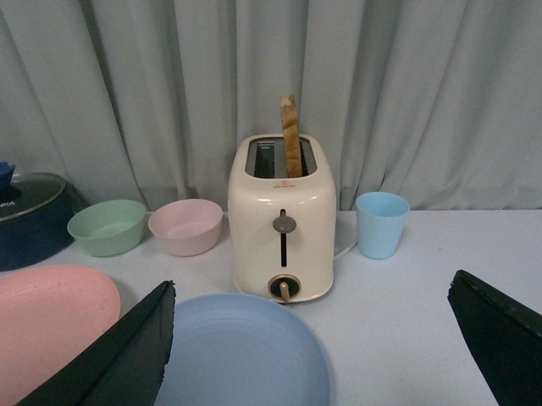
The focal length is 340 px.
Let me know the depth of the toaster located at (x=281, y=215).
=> around 36.1 centimetres
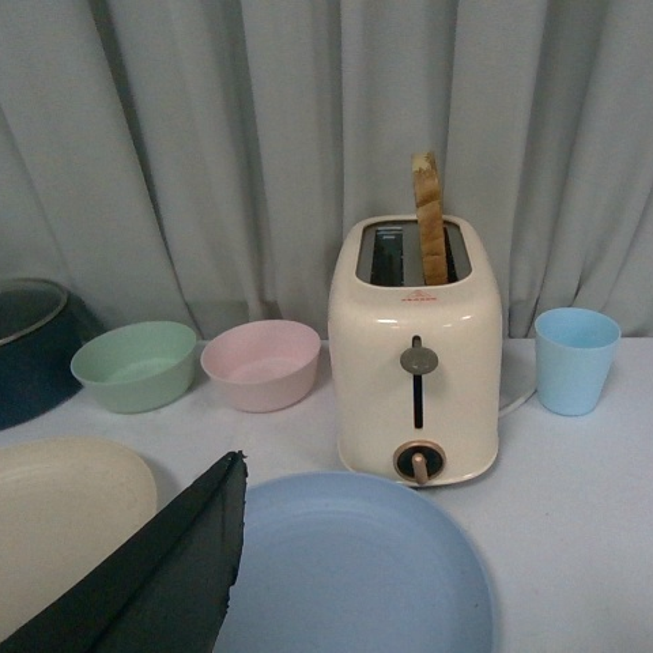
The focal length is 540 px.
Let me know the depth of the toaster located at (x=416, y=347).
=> around 35.9 centimetres
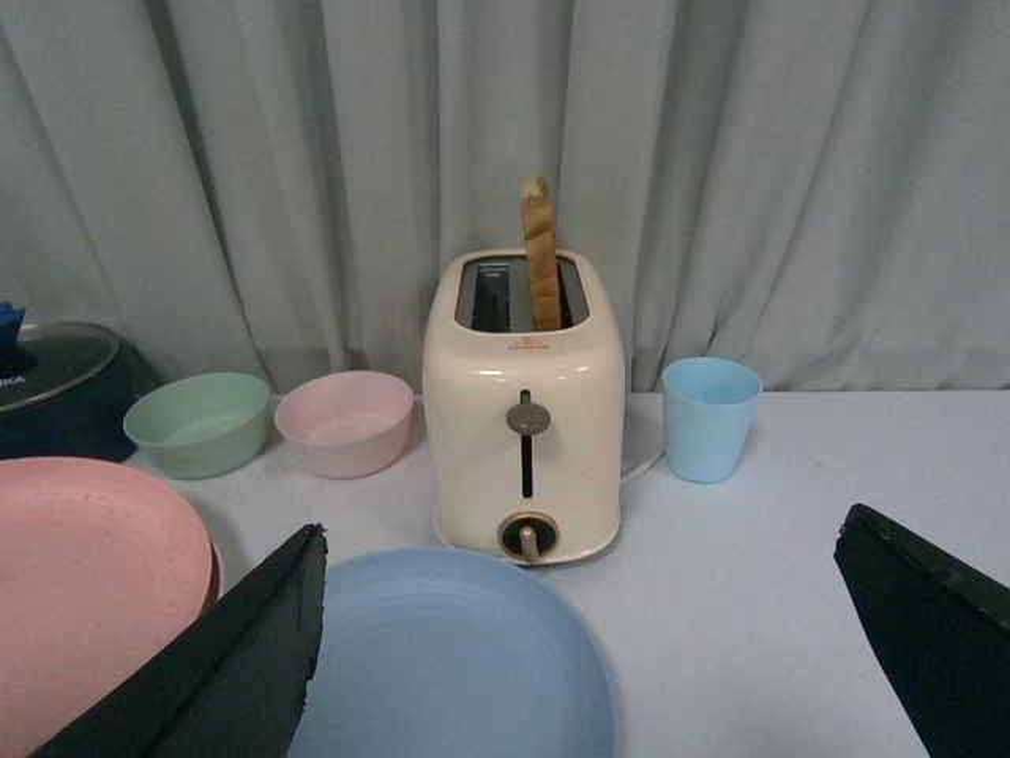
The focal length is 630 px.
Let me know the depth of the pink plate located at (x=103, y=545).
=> around 45.7 centimetres
